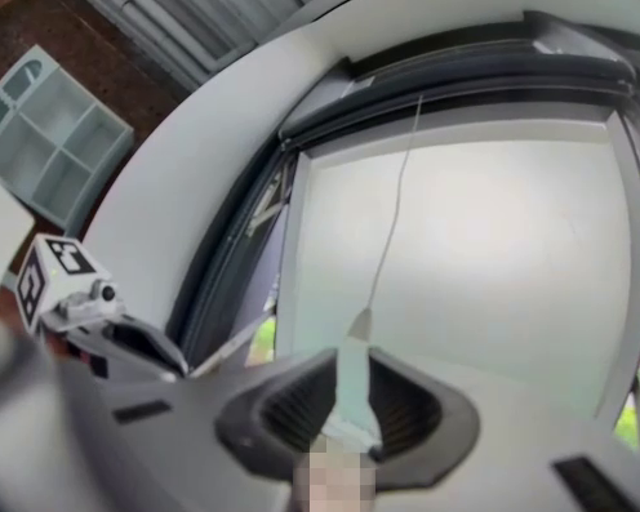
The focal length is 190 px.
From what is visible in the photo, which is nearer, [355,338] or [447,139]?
[447,139]

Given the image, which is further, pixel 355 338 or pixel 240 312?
pixel 240 312

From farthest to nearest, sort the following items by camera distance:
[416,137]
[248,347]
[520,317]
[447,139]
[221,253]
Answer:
[248,347] > [221,253] > [416,137] > [447,139] > [520,317]

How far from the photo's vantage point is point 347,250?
46.7 cm

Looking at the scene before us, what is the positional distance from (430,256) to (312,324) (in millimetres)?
354

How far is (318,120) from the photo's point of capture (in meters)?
0.424

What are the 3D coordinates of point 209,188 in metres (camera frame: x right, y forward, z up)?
(-0.290, 0.468, 0.172)

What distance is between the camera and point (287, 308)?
568 millimetres

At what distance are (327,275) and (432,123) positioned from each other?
0.433 meters

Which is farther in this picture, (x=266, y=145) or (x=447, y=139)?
(x=266, y=145)

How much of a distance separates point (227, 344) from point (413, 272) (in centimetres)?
48.0

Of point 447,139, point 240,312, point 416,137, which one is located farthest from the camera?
point 240,312

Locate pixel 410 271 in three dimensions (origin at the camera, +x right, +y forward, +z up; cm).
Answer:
(17.9, 35.5, -3.1)

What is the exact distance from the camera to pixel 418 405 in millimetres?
59

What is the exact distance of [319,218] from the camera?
0.545m

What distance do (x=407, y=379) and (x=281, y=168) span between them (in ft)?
1.900

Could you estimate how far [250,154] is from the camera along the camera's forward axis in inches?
21.21

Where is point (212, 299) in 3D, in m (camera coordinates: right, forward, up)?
(-0.247, 0.418, -0.099)

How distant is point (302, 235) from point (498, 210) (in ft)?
1.608

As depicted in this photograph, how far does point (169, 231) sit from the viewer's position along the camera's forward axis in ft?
1.337

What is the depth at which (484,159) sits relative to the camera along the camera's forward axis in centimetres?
26.7

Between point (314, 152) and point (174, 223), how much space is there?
422 mm

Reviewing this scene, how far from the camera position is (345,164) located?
1.643 feet
